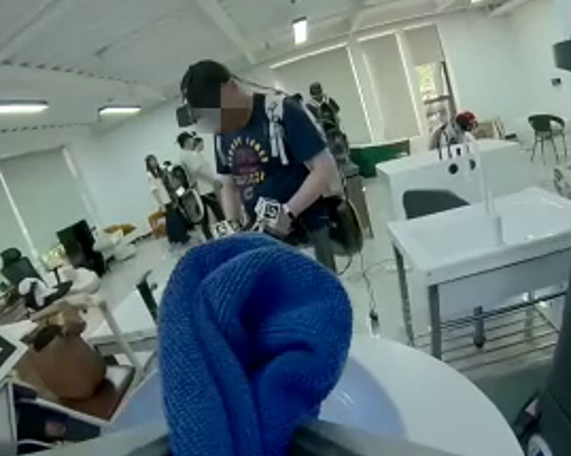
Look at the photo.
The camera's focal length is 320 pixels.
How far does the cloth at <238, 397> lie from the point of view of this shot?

0.078 m, roughly.

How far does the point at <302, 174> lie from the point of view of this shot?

1.319 m, roughly.

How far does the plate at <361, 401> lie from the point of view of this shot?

0.329 m, roughly.

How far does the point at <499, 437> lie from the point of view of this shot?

0.252 m, roughly.

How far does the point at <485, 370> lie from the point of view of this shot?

1.155 m, roughly.

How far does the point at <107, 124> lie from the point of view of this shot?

4.659 m, roughly.

